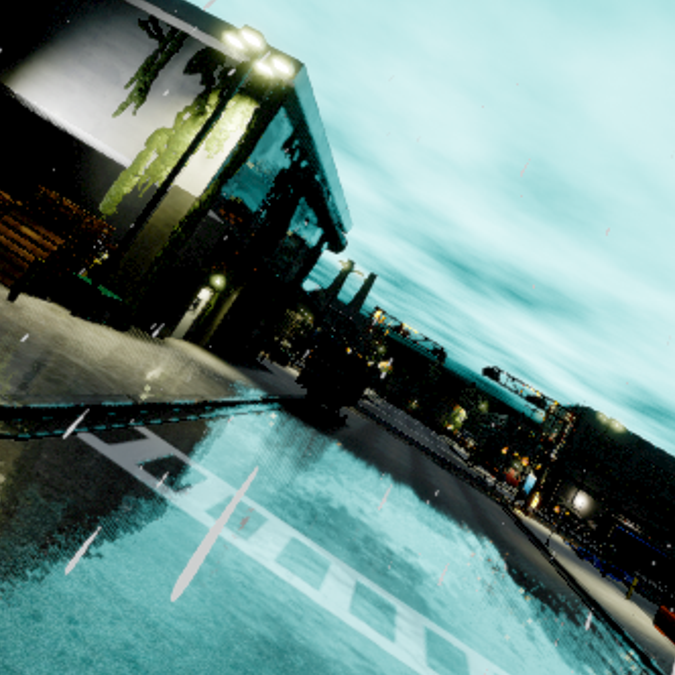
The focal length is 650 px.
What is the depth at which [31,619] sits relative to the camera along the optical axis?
638cm

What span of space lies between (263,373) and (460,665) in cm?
2663

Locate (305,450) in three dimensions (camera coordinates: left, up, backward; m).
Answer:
(1.02, -3.57, -23.30)

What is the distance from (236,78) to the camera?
1952 cm

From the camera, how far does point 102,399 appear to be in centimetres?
1299

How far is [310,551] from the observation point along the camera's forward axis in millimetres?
12912

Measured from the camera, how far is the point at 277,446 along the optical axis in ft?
68.6

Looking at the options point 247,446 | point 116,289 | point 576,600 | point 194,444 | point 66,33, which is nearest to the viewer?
point 194,444

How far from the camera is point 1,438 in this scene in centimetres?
947

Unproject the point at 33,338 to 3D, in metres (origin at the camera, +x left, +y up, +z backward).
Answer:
(6.36, 0.12, -14.35)

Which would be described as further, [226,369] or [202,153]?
[226,369]

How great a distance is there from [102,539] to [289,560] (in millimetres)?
4056

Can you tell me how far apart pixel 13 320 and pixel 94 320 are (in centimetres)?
556

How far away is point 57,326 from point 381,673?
11503 mm

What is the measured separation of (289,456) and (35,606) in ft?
46.1

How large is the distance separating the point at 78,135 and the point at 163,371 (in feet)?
38.3

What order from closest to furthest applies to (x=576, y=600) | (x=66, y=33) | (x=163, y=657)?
(x=163, y=657)
(x=66, y=33)
(x=576, y=600)

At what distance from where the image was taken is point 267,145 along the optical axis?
25.2 metres

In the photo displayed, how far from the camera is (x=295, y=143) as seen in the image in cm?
2785

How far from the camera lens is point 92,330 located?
19.2 m

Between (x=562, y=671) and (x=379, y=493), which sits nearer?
(x=562, y=671)

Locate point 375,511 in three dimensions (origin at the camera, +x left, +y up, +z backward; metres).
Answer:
(-1.15, -4.84, -20.32)
